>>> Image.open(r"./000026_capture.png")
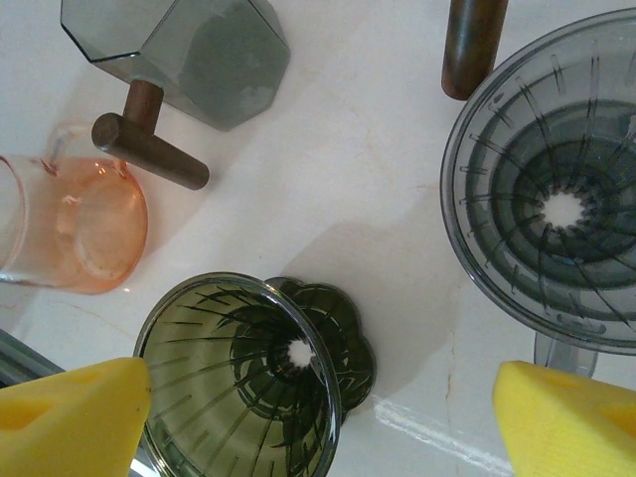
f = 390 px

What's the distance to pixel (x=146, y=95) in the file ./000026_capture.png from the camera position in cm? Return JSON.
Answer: {"estimate_cm": 19.9}
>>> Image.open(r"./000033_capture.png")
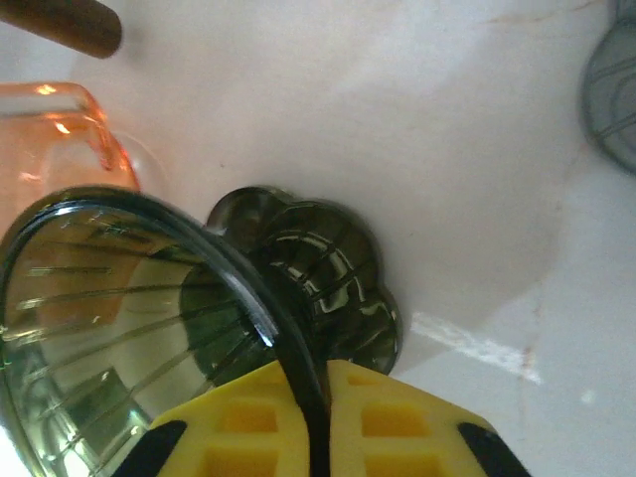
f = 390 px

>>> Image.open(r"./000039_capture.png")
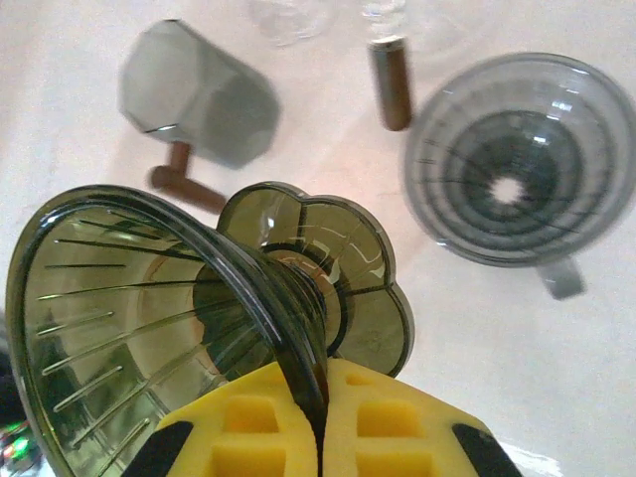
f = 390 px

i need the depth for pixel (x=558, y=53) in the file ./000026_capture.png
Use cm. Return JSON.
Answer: {"estimate_cm": 12.7}
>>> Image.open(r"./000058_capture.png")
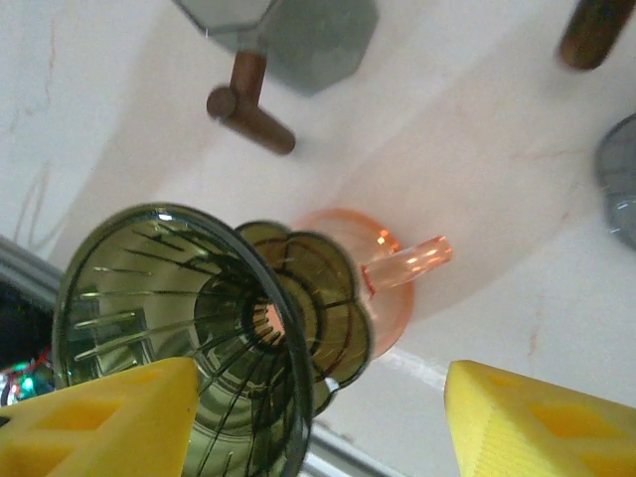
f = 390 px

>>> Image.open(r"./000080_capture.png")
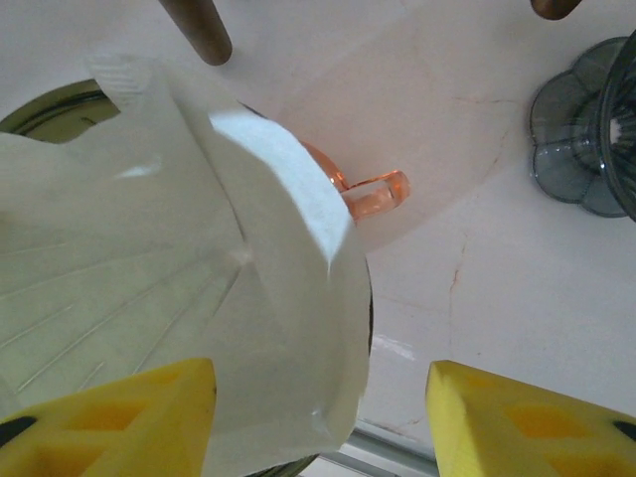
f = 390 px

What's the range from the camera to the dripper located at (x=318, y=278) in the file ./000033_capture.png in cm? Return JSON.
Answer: {"estimate_cm": 13.4}
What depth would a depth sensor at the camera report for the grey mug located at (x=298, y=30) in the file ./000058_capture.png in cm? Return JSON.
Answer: {"estimate_cm": 20.0}
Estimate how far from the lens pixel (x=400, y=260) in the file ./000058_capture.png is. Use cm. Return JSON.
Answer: {"estimate_cm": 19.0}
